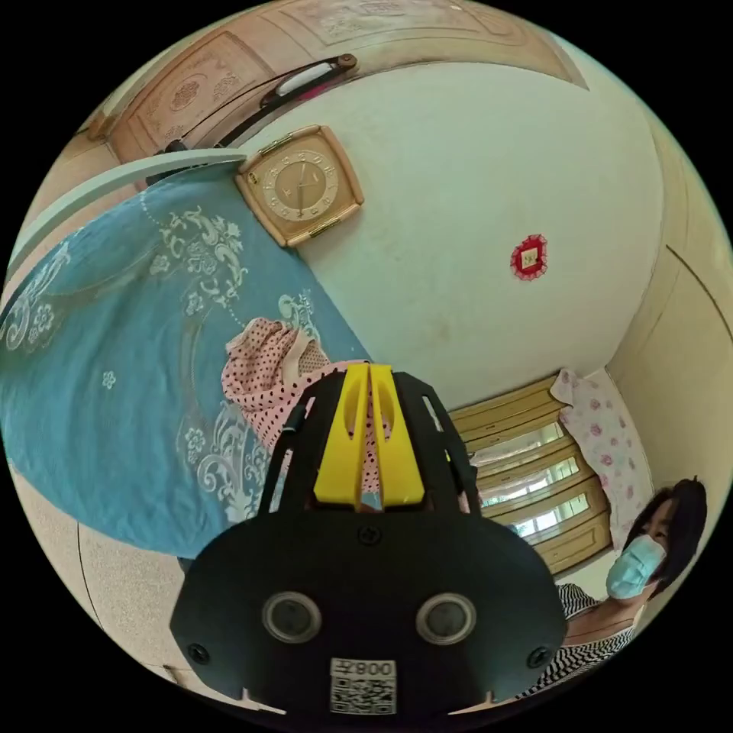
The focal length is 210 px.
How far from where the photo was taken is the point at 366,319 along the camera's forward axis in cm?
104.5

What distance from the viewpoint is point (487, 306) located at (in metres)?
1.03

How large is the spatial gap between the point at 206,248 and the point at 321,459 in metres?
0.52

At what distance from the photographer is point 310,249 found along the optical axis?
2.435 feet

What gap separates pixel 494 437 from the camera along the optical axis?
5.318ft

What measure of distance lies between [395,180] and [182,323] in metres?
0.76

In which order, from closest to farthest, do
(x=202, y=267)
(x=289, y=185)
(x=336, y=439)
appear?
(x=336, y=439) → (x=202, y=267) → (x=289, y=185)

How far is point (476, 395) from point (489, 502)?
937mm

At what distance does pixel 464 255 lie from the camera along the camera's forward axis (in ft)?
2.62

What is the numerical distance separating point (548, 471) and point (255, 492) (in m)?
2.05

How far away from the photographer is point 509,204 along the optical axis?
1.936 ft

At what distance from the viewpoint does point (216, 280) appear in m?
0.36

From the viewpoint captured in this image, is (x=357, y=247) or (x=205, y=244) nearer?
(x=205, y=244)

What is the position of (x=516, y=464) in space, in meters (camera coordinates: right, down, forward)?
(1.236, 0.771, 1.443)

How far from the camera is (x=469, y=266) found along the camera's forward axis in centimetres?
83.9

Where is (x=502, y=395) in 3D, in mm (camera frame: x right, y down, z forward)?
(1267, 222, 1792)

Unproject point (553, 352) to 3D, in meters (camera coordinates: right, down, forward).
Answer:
(1.539, -0.166, 1.382)

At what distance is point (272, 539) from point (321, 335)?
0.76 m

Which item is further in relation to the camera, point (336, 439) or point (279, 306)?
point (279, 306)

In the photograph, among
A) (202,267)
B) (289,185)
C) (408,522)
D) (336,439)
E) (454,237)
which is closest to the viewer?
(408,522)

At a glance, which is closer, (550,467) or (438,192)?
(438,192)

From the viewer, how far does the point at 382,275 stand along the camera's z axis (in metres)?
0.86

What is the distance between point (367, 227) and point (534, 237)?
0.78m
